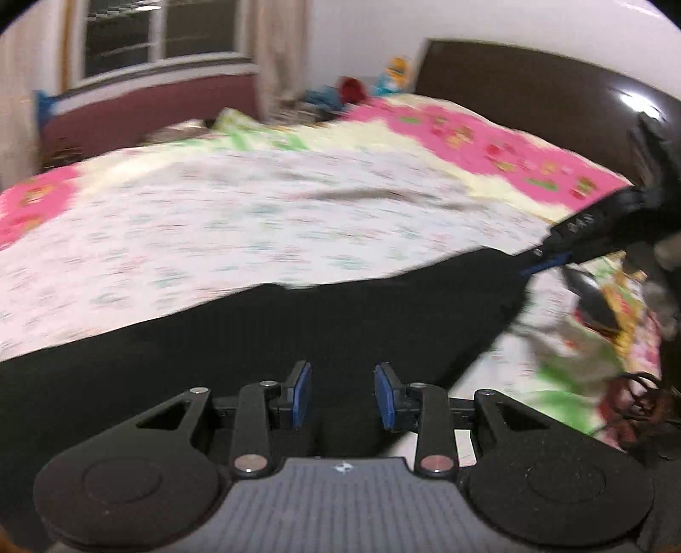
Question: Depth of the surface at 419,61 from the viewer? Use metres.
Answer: The depth is 1.245 m.

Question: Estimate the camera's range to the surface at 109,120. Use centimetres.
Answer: Roughly 120.2 cm.

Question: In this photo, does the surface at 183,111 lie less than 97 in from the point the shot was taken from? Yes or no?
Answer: yes

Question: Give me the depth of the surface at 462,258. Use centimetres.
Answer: The depth is 38.6 cm.

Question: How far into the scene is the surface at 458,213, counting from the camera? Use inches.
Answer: 20.8 in or so.

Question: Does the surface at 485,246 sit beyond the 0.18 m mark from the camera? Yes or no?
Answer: yes

